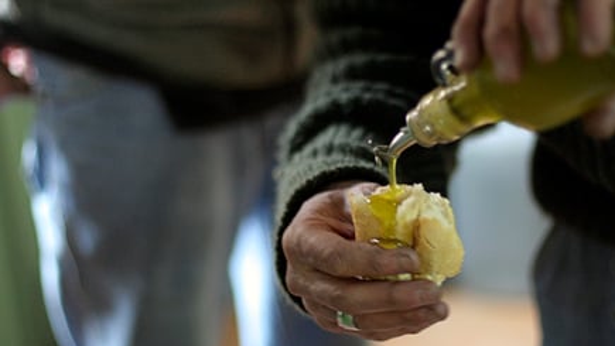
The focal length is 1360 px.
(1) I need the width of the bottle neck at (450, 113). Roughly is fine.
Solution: Somewhere near 3 cm.
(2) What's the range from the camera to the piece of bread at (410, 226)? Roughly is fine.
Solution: Somewhere near 91 cm.
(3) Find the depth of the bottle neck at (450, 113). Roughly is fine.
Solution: It's roughly 85 cm from the lens.
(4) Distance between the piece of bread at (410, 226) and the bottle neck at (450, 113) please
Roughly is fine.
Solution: About 10 cm, straight-line.
